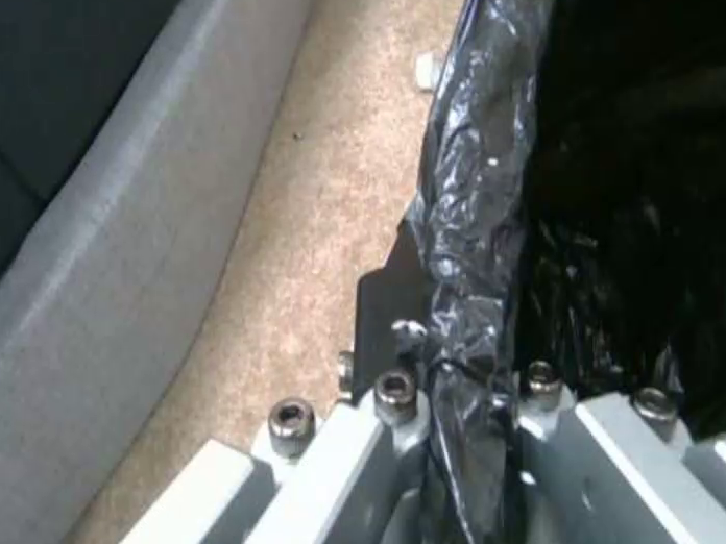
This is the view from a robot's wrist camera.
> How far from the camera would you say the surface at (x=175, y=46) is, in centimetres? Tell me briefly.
Measured from the camera, the surface at (x=175, y=46) is 47.3 centimetres away.
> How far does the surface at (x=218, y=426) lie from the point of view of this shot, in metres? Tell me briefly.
The depth of the surface at (x=218, y=426) is 0.497 metres.
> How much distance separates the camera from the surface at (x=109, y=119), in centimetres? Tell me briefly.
The distance from the camera to the surface at (x=109, y=119) is 43.0 centimetres.
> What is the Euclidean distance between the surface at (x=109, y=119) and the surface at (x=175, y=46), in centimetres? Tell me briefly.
Going straight from the surface at (x=109, y=119) to the surface at (x=175, y=46) covers 8.5 centimetres.
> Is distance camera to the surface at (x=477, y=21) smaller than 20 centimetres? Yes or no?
Yes
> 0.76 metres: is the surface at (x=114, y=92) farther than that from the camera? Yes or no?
No
